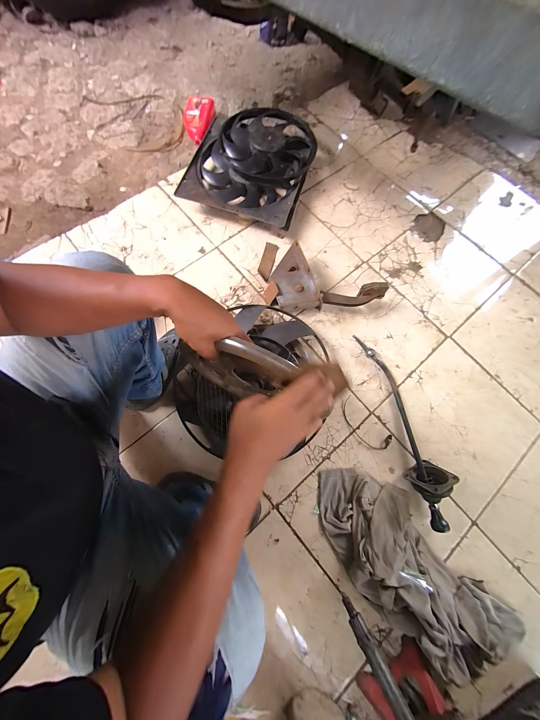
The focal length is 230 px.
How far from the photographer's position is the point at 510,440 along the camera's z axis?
698 mm

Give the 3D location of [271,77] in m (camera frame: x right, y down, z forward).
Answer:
(0.007, -1.300, 1.062)

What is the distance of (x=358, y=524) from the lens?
24.22 inches

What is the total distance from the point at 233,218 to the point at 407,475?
3.441 feet

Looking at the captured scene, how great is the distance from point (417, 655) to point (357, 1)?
1.287m

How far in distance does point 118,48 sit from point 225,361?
5.401 feet

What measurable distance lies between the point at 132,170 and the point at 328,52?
3.377ft

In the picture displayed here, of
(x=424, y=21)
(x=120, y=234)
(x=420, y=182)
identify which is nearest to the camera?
(x=424, y=21)

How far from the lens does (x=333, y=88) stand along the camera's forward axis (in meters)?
1.047

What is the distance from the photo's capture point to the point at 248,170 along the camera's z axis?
0.850 m

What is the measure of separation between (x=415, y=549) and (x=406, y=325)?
65.6 centimetres

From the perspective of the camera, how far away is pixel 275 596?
0.604 metres

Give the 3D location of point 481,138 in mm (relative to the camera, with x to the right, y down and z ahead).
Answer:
(932, -975, 1017)

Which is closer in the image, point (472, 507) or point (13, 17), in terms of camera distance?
point (472, 507)

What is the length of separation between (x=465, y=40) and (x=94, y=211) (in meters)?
1.053

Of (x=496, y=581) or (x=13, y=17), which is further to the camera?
(x=13, y=17)

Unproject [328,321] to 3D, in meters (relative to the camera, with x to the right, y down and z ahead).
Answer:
(0.203, -0.135, 0.808)

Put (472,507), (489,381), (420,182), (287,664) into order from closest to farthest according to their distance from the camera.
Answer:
(287,664) < (472,507) < (489,381) < (420,182)

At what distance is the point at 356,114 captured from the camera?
104.4cm

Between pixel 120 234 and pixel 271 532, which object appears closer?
pixel 271 532

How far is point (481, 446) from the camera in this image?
2.276 ft

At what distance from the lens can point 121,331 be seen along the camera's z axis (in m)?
0.368

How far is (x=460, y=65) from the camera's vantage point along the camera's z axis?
0.350 metres
